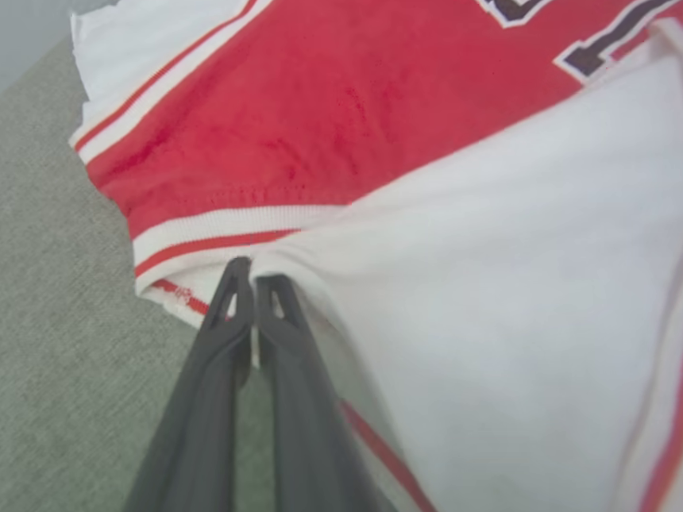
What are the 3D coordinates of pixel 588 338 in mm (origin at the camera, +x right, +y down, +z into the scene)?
(61, 21, 108)

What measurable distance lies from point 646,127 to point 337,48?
104 mm

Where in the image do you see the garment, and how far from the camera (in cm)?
[363, 125], 13.8 cm

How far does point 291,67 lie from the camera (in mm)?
150

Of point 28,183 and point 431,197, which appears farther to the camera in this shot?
point 28,183

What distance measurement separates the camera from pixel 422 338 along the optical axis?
109mm

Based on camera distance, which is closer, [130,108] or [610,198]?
[610,198]

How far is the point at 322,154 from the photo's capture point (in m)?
0.14

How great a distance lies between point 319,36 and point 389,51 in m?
0.03

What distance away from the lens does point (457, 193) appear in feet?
0.40

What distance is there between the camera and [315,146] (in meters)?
0.14

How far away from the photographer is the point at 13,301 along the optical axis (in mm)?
131

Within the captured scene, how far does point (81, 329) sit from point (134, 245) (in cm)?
3.4

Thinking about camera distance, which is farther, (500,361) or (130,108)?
(130,108)

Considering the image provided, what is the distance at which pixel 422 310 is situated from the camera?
0.11 metres

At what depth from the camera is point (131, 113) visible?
0.14 meters

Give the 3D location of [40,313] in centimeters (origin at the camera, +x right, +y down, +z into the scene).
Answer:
(-11.0, 2.2, 12.7)

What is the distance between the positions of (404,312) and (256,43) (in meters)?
0.13
